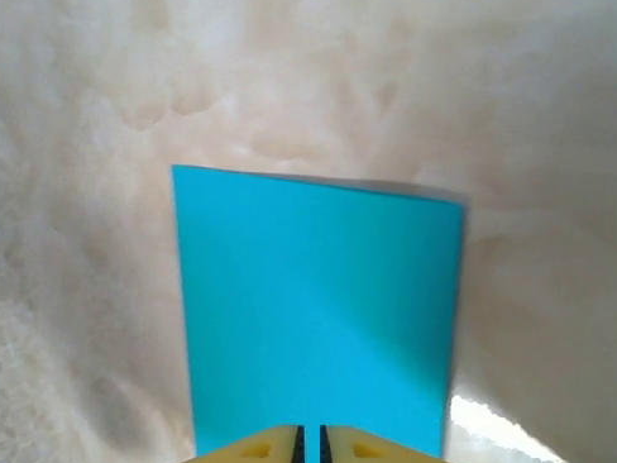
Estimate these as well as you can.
| point (315, 421) distance from viewpoint (metres) | 0.130 |
| Euclidean point (213, 238)–point (263, 173) (metres) | 0.031 |
| point (403, 80) distance from viewpoint (metres) | 0.095 |
| nearest pick (point (358, 459), point (330, 320)) | point (358, 459) |
